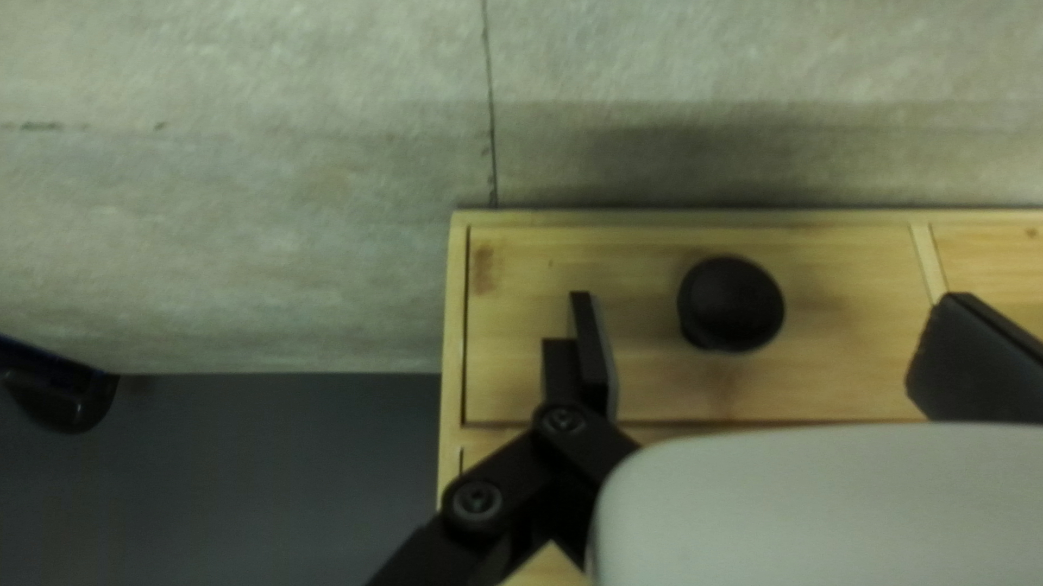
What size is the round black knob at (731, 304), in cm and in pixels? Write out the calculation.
Real size ≈ 3.0 cm
Opposite edges: (677, 304), (784, 304)
Size in pixels = 784 − 677 = 107 px
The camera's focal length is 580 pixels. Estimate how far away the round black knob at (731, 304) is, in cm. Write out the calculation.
Distance = focal length × real size / size in pixels = 580 × 3.0 / 107 = 16.3 cm
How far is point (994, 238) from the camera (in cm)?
20.1
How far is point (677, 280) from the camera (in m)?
0.193
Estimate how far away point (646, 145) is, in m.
0.174
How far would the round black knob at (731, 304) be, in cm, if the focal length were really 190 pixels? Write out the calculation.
Distance = focal length × real size / size in pixels = 190 × 3.0 / 107 = 5.3 cm
